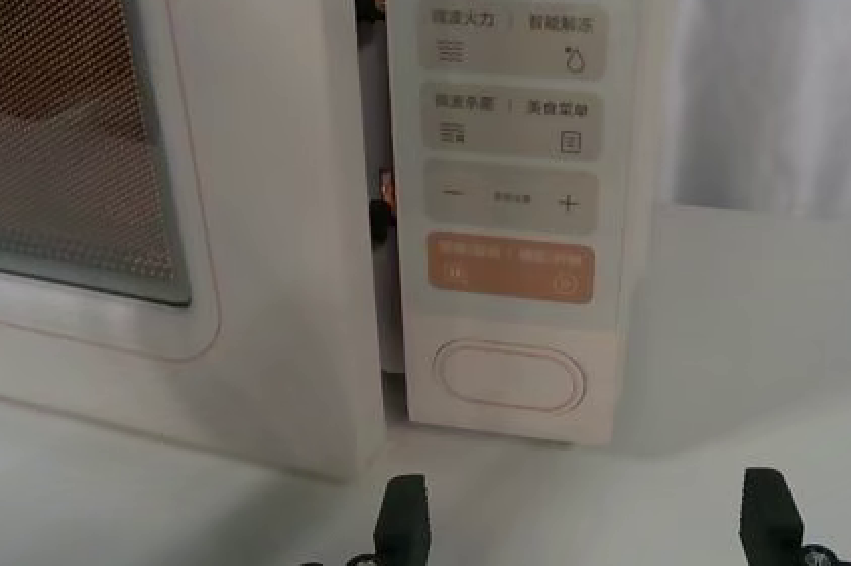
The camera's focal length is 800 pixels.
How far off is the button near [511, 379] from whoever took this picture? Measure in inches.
11.7 inches.

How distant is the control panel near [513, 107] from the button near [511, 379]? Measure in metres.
0.105 metres.

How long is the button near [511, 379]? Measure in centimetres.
5.7 centimetres.

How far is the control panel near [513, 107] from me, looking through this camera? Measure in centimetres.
25.1 centimetres.

